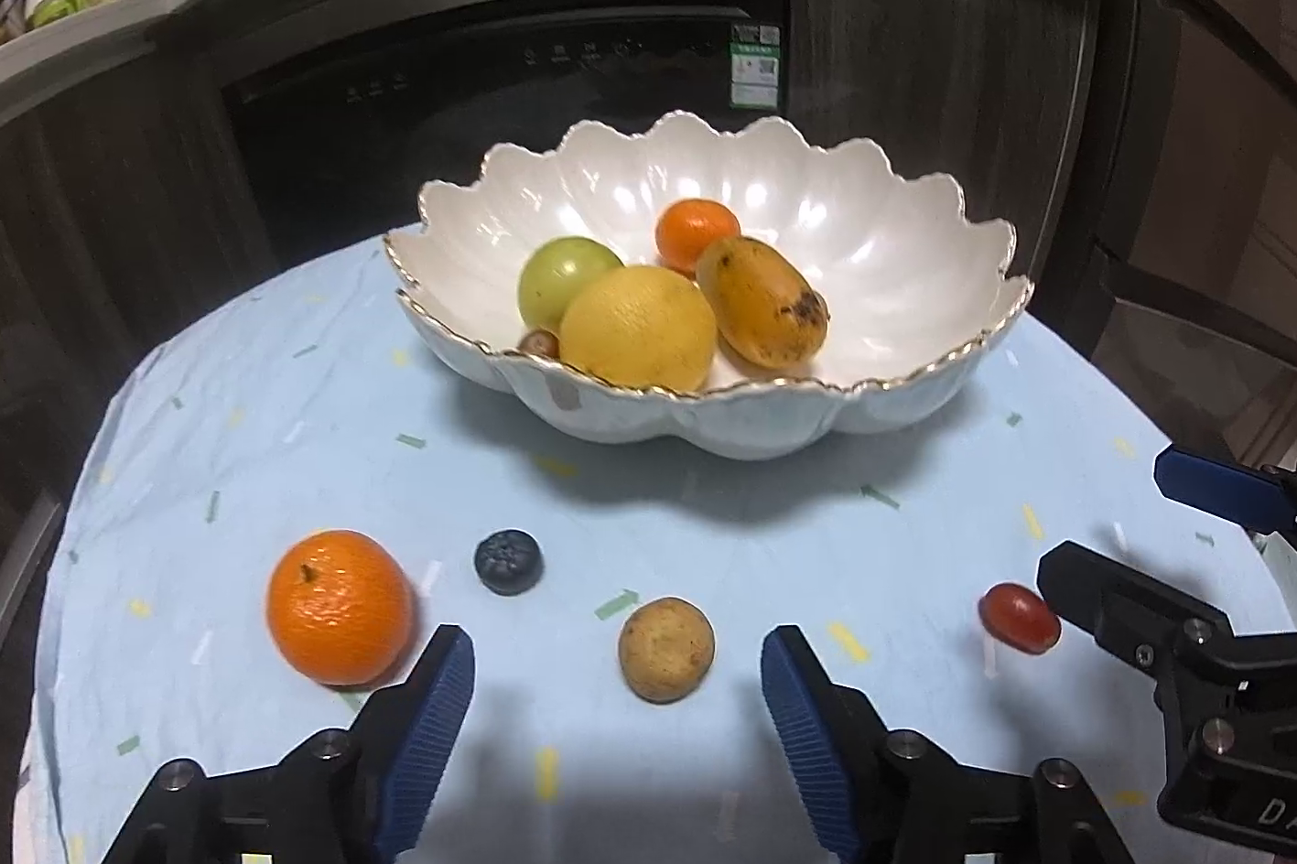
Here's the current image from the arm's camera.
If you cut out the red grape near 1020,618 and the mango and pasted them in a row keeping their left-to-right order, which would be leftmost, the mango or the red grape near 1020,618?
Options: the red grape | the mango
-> the mango
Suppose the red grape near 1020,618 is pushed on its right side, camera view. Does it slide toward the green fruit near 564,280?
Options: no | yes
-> yes
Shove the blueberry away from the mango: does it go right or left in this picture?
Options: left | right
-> left
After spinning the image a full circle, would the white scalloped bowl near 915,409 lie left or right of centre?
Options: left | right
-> right
